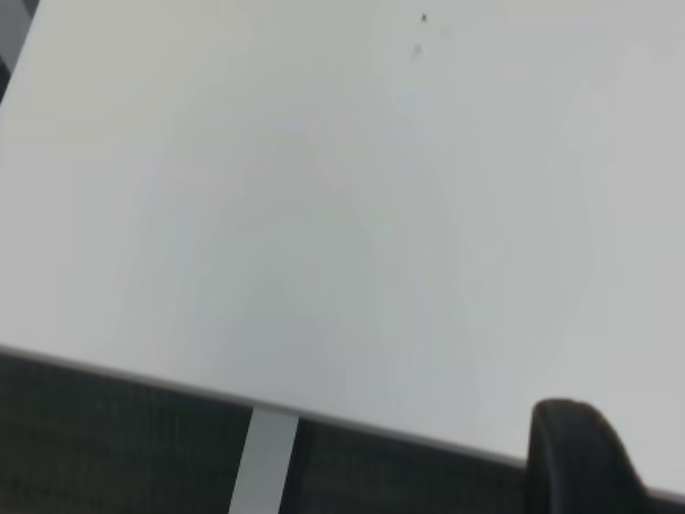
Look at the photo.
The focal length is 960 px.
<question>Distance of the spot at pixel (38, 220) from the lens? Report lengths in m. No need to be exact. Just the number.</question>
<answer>0.51</answer>
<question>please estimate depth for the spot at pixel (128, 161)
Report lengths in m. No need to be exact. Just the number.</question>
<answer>0.52</answer>
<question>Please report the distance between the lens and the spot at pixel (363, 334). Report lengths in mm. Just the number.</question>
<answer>487</answer>
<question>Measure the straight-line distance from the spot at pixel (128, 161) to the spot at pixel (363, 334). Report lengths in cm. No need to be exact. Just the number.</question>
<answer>16</answer>
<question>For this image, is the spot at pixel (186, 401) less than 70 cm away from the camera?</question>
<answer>No</answer>
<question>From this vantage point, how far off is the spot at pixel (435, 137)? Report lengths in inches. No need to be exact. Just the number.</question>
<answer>21</answer>
